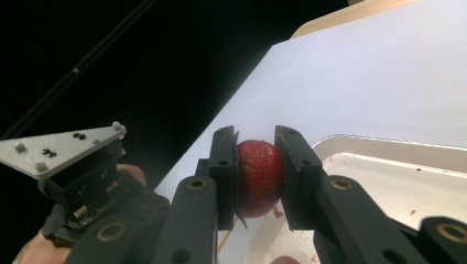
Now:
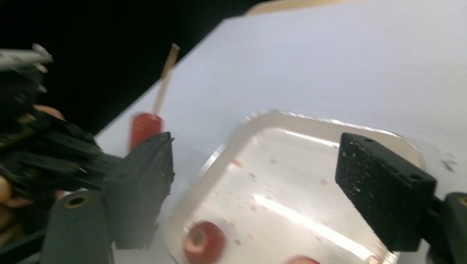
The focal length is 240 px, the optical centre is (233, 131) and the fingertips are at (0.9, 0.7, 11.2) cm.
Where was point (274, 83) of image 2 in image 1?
[334, 104]
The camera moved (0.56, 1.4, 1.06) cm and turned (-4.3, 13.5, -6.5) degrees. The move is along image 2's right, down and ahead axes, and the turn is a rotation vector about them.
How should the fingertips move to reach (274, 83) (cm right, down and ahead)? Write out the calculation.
Match in image 1: (334, 104)
Lens distortion: small
Corrected for the turn = (334, 104) rotated by (4.3, -13.5, 6.5) degrees = (276, 96)
Disparity in y = 96 − 83 = 13 px
Pixels from centre = 96 − 131 = -35 px
Depth = (focal length × move down − pixels from centre × move ahead) ÷ disparity = (240 × 1.4 − (-35) × 1.06) ÷ 13 = (336 − (-37.1)) ÷ 13 = 373.1 ÷ 13 = 28.7 cm
Right of the camera = (x − centre x) × depth ÷ focal length = (274 − 233) × 28.7 ÷ 240 = 4.9 cm
Down from the camera = (y − centre y) × depth ÷ focal length = (83 − 131) × 28.7 ÷ 240 = -5.7 cm
From the fingertips = (right, down, depth) − fingertips = (4.9, -5.7, 28.7) − (0.9, 0.7, 11.2) = (4.0, -6.4, 17.5) cm
Between the fingers? no
